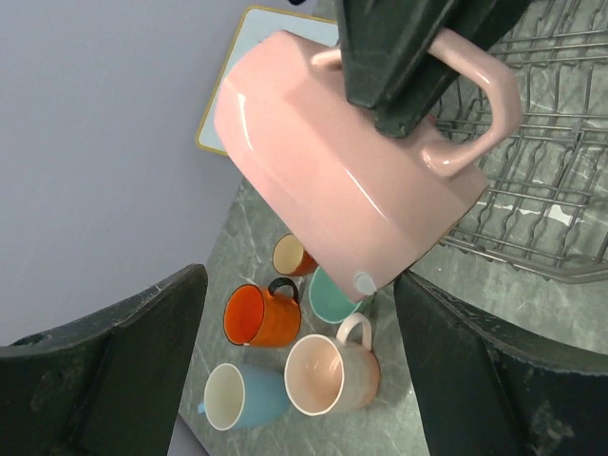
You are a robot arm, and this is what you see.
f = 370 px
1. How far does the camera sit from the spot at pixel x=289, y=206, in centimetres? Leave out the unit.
14.2
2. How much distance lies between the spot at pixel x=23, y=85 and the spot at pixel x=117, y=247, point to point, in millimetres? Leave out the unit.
281
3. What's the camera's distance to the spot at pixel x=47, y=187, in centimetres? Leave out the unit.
56.9
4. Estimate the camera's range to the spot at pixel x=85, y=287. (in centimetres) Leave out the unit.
64.2
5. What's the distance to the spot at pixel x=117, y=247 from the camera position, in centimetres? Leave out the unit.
66.2
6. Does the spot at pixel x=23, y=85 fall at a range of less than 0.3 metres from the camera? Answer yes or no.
No
